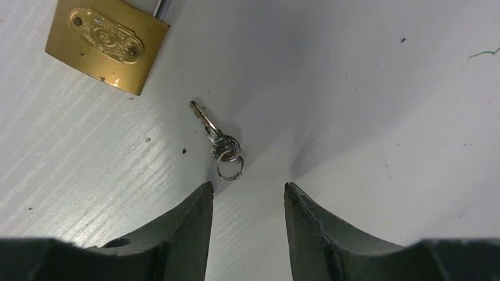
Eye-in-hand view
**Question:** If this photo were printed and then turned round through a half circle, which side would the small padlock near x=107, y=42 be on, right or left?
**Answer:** Right

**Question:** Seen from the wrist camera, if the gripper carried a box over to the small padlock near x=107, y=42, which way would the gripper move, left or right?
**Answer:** Left

